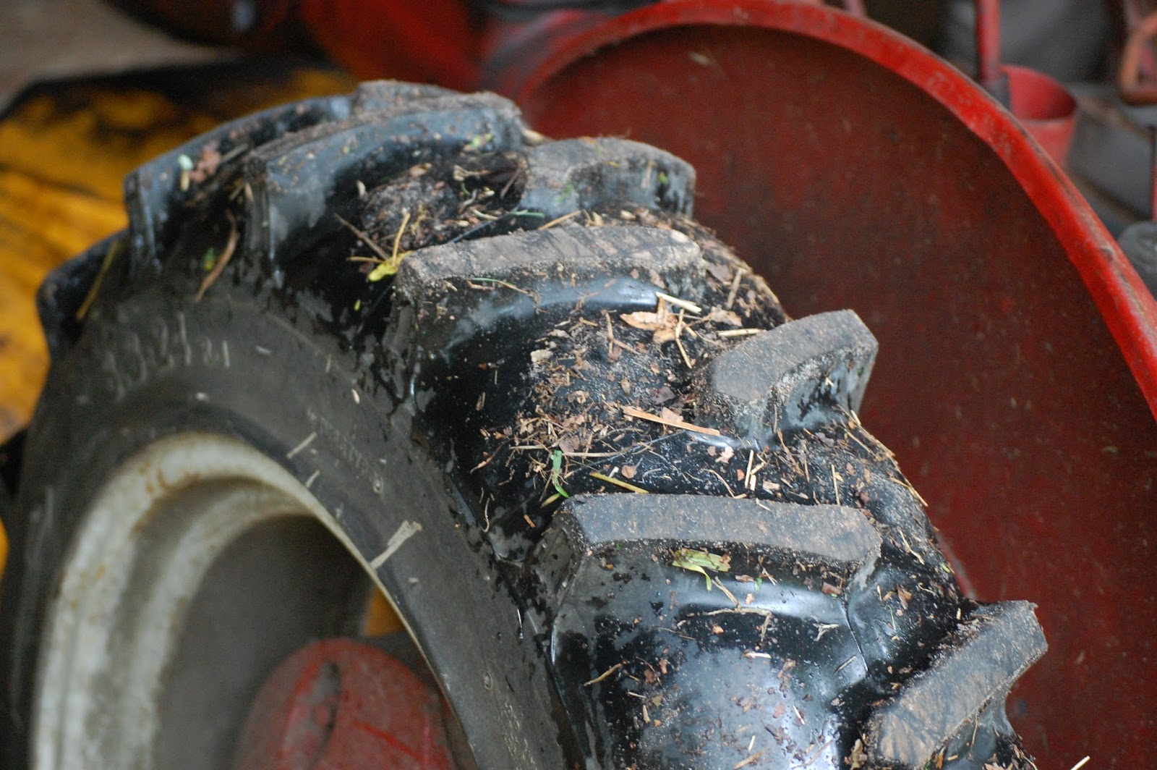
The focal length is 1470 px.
Any idea how far the small twig near 668,422 is from the deep tread lug near 724,525?
[A] 0.046 meters
[B] 0.066 meters
B
Can you see whether pixel 241,288 or the deep tread lug near 724,525 is farther from the camera?
[A] pixel 241,288
[B] the deep tread lug near 724,525
A
Report the depth value at pixel 394,454.
[A] 0.342 meters
[B] 1.115 meters
[C] 0.507 meters
[D] 0.752 meters
D
What distance separates pixel 241,288 from pixel 656,373?
[A] 0.266 meters
[B] 0.126 meters
A
How far from the camera would you say pixel 656,373 is?
[A] 0.732 meters
[B] 1.554 meters
A
Quick one: depth of the small twig near 668,422?
[A] 0.481 meters
[B] 0.710 meters
B
